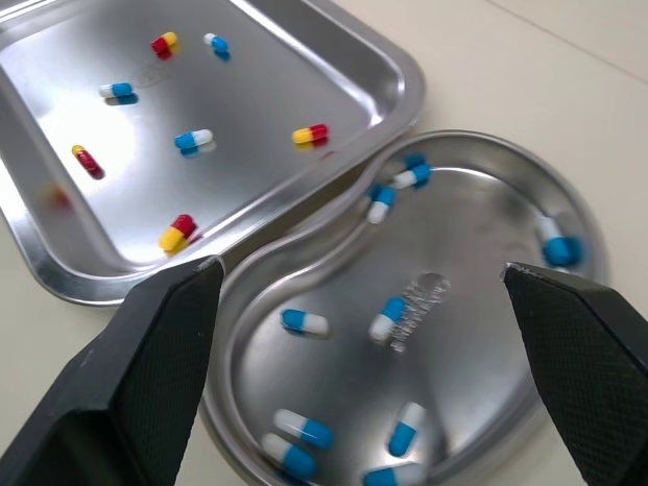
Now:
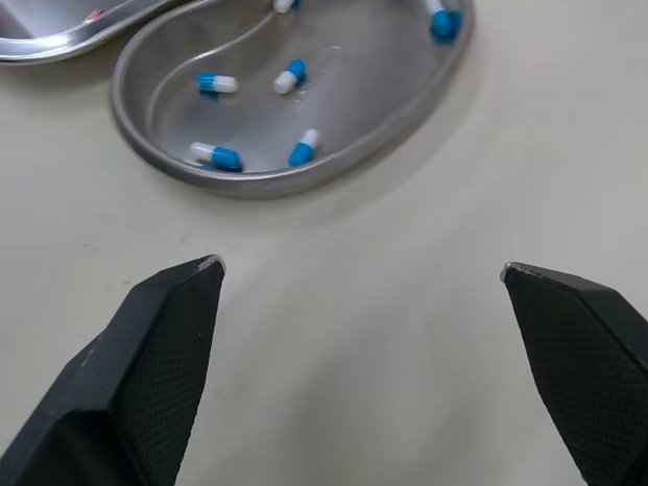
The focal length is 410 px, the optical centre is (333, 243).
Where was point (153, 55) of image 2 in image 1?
[238, 295]
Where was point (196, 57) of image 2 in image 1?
[280, 281]
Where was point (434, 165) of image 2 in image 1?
[562, 458]
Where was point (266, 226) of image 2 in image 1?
out of view
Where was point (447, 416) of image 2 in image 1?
out of view
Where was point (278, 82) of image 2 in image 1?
[374, 331]
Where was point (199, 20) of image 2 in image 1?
[291, 251]
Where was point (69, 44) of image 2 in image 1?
hidden
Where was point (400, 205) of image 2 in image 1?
out of view
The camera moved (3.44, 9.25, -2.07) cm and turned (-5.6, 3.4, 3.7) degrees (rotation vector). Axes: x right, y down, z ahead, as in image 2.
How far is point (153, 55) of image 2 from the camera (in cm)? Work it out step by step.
In image 1: (238, 295)
Lens distortion: small
Corrected for the turn = (238, 295) rotated by (5.6, -3.4, -3.7) degrees = (215, 262)
Shift in y = 262 - 55 = 207 px
Pixels from centre = 262 - 243 = 19 px
Depth = (focal length * move down - pixels from centre * move ahead) / shift = (410 * 9.25 - 19 * (-2.07)) / 207 = (3792.5 - (-39.33)) / 207 = 3831.83 / 207 = 18.5 cm
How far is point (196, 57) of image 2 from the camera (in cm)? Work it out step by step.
In image 1: (280, 281)
Lens distortion: small
Corrected for the turn = (280, 281) rotated by (5.6, -3.4, -3.7) degrees = (257, 245)
Shift in y = 245 - 57 = 188 px
Pixels from centre = 245 - 243 = 2 px
Depth = (focal length * move down - pixels from centre * move ahead) / shift = (410 * 9.25 - 2 * (-2.07)) / 188 = (3792.5 - (-4.14)) / 188 = 3796.64 / 188 = 20.2 cm
